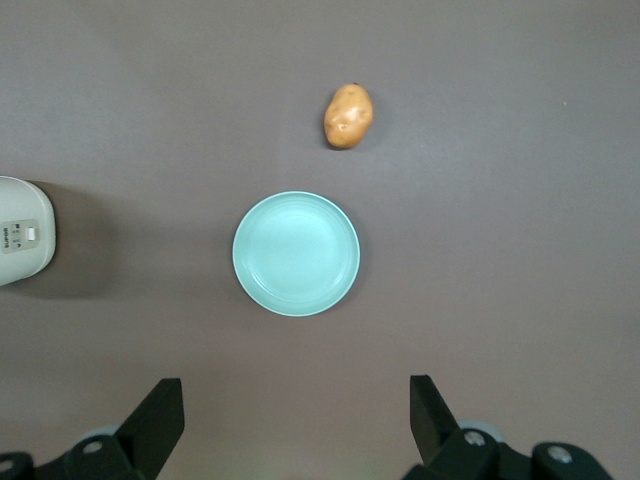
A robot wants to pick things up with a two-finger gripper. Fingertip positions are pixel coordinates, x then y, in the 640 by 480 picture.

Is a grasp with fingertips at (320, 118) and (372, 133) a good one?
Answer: Yes

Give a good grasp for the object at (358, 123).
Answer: [[323, 104], [373, 132]]

